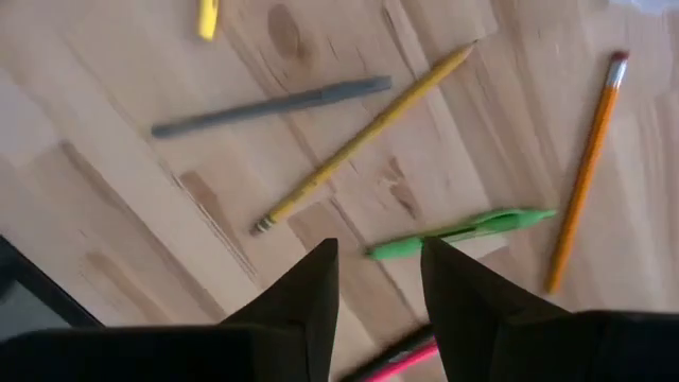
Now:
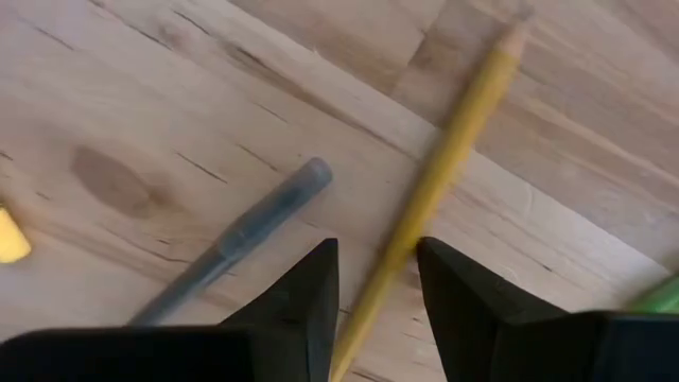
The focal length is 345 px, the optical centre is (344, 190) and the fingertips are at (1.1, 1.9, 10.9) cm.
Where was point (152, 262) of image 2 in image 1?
[270, 82]
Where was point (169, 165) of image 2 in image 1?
[319, 41]
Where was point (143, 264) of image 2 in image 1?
[265, 81]
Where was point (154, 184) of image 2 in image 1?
[305, 44]
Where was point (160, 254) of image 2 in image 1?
[279, 80]
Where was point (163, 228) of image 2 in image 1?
[291, 69]
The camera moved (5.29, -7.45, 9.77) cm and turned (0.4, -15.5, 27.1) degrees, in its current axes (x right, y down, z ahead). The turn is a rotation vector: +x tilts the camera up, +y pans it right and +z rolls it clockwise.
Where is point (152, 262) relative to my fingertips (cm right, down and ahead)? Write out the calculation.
Match in image 1: (270, 82)
Lens distortion: small
With the camera's turn undone = (270, 82) rotated by (-0.4, 15.5, -27.1) degrees = (322, 111)
Shift in x = 322 - 152 = 170 px
Pixels from centre = 322 - 344 = -22 px
Depth = (focal length × move right - pixels from centre × move ahead) / shift = (345 × 5.29 - (-22) × 9.77) / 170 = (1825.05 - (-214.94)) / 170 = 2039.99 / 170 = 12.0 cm
Right of the camera = (x - centre x) × depth / focal length = (152 - 344) × 12.0 / 345 = -6.7 cm
Down from the camera = (y - centre y) × depth / focal length = (262 - 190) × 12.0 / 345 = 2.5 cm
Offset = (right, down, depth) - fingertips = (-6.7, 2.5, 12.0) - (1.1, 1.9, 10.9) = (-7.8, 0.6, 1.1) cm
If I closed now, would that point be between the fingertips? no
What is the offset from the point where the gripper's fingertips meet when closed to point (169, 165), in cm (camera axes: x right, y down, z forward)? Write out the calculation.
Match in image 1: (319, 41)
Lens distortion: small
With the camera's turn undone = (319, 41) rotated by (-0.4, 15.5, -27.1) degrees = (345, 51)
Shift in x = 345 - 169 = 176 px
Pixels from centre = 345 - 344 = 1 px
Depth = (focal length × move right - pixels from centre × move ahead) / shift = (345 × 5.29 - 1 × 9.77) / 176 = (1825.05 - 9.77) / 176 = 1815.28 / 176 = 10.3 cm
Right of the camera = (x - centre x) × depth / focal length = (169 - 344) × 10.3 / 345 = -5.2 cm
Down from the camera = (y - centre y) × depth / focal length = (165 - 190) × 10.3 / 345 = -0.7 cm
Offset = (right, down, depth) - fingertips = (-5.2, -0.7, 10.3) - (1.1, 1.9, 10.9) = (-6.3, -2.6, -0.6) cm
If I closed now, would that point be between the fingertips? no
